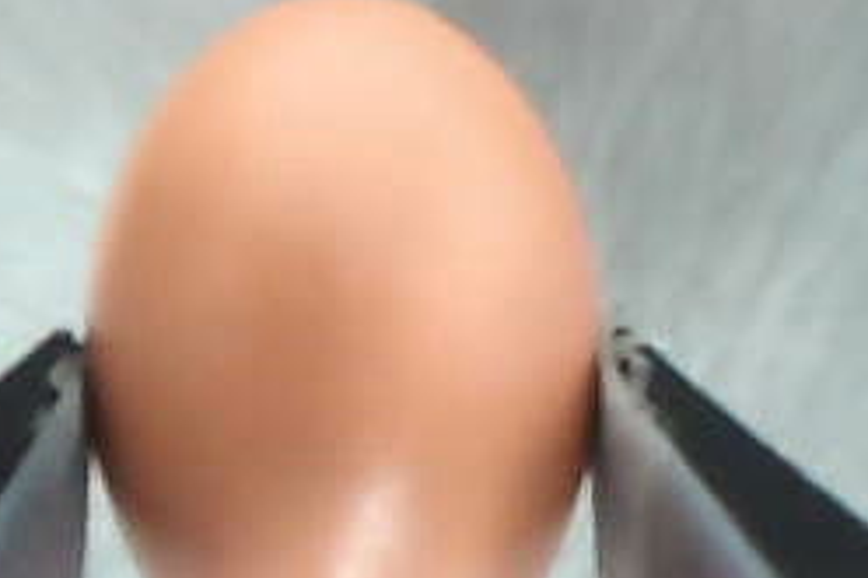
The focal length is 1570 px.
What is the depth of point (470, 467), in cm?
11.4
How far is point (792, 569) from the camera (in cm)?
9.3
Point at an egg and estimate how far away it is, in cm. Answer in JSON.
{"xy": [348, 292], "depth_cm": 11.3}
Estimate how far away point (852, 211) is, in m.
0.186
